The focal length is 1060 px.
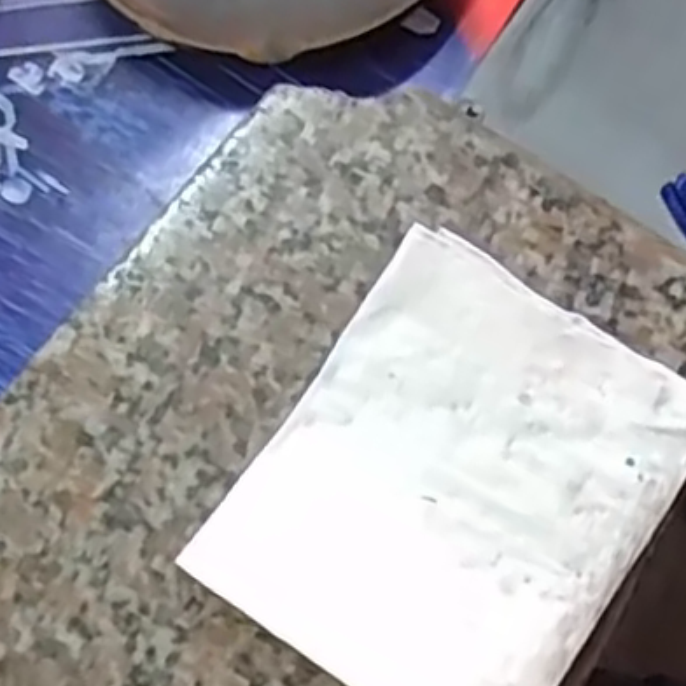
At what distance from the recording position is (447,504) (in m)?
0.226

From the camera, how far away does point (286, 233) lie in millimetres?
249

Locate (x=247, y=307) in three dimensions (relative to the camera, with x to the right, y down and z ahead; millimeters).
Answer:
(-22, -8, 243)

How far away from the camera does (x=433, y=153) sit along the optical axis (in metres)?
0.255

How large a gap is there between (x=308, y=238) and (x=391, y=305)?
28mm

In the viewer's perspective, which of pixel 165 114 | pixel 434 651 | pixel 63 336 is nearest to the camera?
pixel 434 651

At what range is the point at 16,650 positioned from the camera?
22.0 centimetres

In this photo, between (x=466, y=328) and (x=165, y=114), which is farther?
(x=165, y=114)

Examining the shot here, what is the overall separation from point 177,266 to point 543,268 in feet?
0.278

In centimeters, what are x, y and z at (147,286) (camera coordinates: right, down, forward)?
(-4.5, -1.3, 24.5)

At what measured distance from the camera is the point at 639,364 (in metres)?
0.232

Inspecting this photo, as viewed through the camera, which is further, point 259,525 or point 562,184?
point 562,184

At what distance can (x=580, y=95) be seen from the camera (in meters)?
0.275

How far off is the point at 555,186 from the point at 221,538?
113 millimetres

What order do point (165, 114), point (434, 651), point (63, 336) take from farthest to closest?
point (165, 114) > point (63, 336) > point (434, 651)

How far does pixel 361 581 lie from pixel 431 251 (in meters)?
0.072

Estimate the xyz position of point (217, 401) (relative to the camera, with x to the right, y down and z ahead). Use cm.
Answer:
(-2.8, 1.3, 23.6)

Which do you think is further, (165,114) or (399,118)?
(165,114)

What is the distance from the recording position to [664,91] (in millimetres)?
275

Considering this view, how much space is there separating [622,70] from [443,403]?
10.9cm

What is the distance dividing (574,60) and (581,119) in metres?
0.018

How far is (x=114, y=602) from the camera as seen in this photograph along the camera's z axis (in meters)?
0.223

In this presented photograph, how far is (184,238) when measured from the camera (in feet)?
0.816
